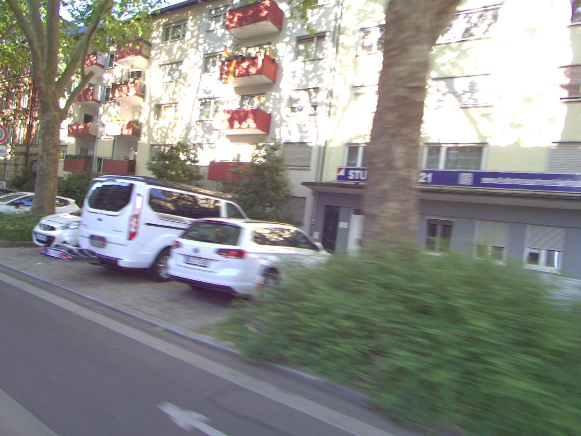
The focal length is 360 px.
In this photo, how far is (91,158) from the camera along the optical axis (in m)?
28.9

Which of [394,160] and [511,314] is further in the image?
[394,160]

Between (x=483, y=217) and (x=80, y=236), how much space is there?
45.7 feet

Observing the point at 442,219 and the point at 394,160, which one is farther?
the point at 442,219

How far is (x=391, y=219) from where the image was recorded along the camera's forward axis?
5.47m

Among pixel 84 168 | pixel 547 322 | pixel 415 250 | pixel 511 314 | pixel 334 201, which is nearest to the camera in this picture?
pixel 547 322

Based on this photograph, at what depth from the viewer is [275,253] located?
557cm

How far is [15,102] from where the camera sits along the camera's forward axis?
36728 millimetres

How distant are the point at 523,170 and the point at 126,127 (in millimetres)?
24411

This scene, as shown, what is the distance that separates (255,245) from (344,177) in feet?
34.7

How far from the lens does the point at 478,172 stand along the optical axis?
13.4 m

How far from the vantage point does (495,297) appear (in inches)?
159

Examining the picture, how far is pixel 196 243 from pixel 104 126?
28049mm

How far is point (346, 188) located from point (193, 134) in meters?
12.2

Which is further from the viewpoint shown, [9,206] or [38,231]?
[9,206]

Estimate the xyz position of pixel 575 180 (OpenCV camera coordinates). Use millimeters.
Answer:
(9324, -1175, 11910)

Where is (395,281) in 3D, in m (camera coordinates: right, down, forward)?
(1.17, 0.68, 3.98)

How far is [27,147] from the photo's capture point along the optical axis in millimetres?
34687

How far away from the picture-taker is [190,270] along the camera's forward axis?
5.90 metres

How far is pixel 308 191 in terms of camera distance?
18717mm

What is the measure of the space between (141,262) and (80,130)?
27180 millimetres

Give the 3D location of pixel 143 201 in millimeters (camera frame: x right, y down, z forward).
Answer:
(-2866, -317, 6964)

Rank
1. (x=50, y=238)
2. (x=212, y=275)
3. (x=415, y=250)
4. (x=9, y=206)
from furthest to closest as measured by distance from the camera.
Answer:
1. (x=9, y=206)
2. (x=50, y=238)
3. (x=212, y=275)
4. (x=415, y=250)
